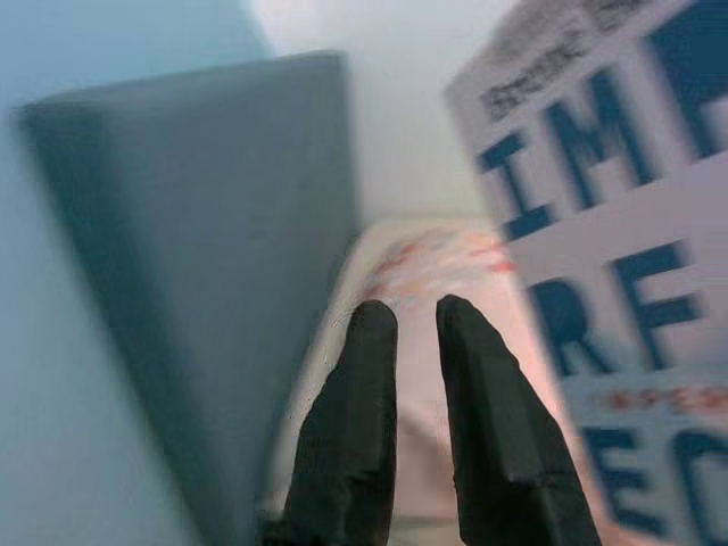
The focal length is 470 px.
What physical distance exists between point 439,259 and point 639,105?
26.45 inches

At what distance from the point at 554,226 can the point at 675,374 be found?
6.0cm

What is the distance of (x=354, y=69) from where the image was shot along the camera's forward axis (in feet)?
3.171

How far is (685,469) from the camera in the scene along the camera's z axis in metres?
0.137

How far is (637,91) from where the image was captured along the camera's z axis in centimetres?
13.6

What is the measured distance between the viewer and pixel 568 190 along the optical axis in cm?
15.9

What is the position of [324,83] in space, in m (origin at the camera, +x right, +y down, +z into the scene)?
(-0.078, -0.345, 0.847)

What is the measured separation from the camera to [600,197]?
0.150 m

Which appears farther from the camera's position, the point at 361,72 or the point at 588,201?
the point at 361,72

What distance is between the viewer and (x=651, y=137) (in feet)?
0.441

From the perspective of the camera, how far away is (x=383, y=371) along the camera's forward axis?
0.263 feet

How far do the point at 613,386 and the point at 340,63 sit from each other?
92.7 centimetres

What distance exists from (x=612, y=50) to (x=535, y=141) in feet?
0.121

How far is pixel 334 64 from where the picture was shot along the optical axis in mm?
912

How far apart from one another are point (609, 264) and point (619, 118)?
45 millimetres

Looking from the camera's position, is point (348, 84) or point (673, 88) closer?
point (673, 88)

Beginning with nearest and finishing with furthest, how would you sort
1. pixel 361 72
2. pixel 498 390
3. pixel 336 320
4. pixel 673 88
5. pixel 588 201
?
pixel 498 390 < pixel 673 88 < pixel 588 201 < pixel 336 320 < pixel 361 72

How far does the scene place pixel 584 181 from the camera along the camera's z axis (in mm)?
154

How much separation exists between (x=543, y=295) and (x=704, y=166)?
6.6 cm

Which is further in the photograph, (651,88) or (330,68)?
(330,68)

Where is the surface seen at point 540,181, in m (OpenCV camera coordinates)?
(0.063, -0.033, 0.168)

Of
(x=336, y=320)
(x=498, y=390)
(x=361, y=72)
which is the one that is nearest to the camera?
(x=498, y=390)

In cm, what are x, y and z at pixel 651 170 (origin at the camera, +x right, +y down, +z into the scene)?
(8.3, -3.0, 13.6)
